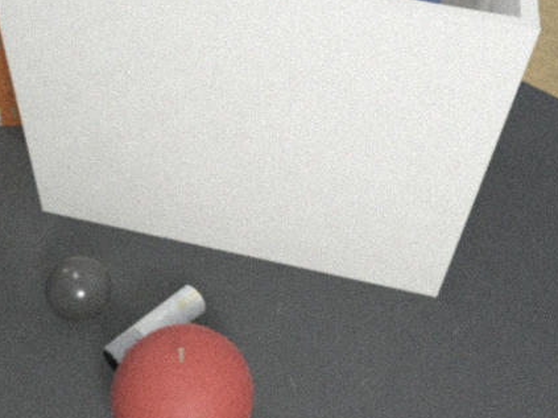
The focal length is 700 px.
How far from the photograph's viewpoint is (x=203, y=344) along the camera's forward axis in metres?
0.383

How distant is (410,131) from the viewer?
40.8 centimetres

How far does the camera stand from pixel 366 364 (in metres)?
0.465

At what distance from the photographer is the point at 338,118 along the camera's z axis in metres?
0.412

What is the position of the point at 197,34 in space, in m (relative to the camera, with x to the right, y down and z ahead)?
(-0.046, -0.098, 0.391)

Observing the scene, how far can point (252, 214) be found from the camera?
1.597 feet

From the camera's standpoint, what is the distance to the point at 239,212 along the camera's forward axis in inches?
19.24

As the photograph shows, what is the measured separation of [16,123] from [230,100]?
26.3 cm

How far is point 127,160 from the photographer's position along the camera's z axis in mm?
475

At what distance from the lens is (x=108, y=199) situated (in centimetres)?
50.9

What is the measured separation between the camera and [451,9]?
355 mm

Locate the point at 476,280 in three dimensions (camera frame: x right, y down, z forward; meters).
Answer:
(0.144, 0.052, 0.521)

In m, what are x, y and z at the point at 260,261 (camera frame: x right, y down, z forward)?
(-0.014, 0.039, 0.517)
